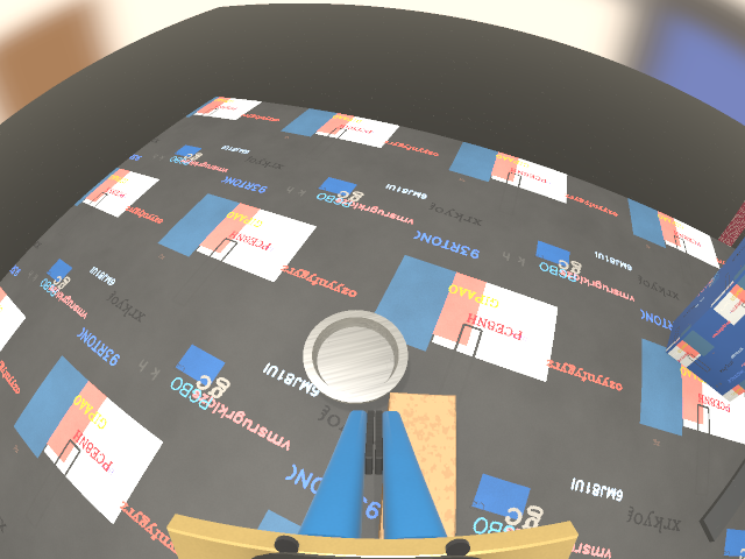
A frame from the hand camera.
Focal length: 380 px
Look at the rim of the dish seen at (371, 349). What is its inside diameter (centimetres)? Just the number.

4.6

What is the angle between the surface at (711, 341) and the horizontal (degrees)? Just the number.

90

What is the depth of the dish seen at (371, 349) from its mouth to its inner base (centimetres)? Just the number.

0.7

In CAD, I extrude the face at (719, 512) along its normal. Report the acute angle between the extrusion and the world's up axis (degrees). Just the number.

1

